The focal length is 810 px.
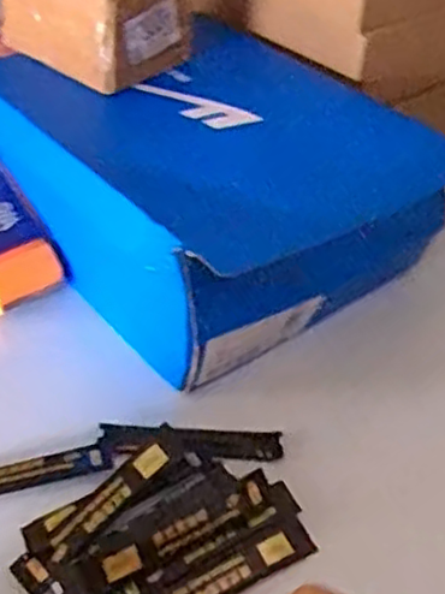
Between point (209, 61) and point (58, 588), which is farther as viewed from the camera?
point (209, 61)

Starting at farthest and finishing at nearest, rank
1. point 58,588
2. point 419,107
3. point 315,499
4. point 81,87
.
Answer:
point 419,107 > point 81,87 > point 315,499 > point 58,588

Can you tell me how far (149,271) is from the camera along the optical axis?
0.514 meters

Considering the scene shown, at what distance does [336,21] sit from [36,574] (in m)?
0.484

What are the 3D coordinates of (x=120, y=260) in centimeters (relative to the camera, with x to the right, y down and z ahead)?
(-6.8, -2.5, 54.5)

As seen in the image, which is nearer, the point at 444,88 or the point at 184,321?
the point at 184,321

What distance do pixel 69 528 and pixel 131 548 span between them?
0.126ft

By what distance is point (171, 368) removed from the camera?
556mm

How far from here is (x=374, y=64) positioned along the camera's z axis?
2.280 ft

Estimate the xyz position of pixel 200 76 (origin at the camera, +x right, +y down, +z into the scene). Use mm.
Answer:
(-19, -188, 675)

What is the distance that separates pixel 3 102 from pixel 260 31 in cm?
24.9

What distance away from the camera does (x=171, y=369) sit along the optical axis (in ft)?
1.828

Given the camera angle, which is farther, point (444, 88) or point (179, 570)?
point (444, 88)

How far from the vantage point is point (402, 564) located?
49.6 centimetres

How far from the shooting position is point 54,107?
2.117ft

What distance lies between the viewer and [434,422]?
0.593 meters

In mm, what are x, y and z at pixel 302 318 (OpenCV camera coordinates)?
(57, 14, 590)

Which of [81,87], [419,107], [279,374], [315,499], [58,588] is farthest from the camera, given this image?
[419,107]

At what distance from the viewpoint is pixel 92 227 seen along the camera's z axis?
581mm

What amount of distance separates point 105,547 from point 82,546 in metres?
0.012

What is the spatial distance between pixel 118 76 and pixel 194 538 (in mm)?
372

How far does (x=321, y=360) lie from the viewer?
0.604m

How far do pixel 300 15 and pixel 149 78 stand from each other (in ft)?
0.491
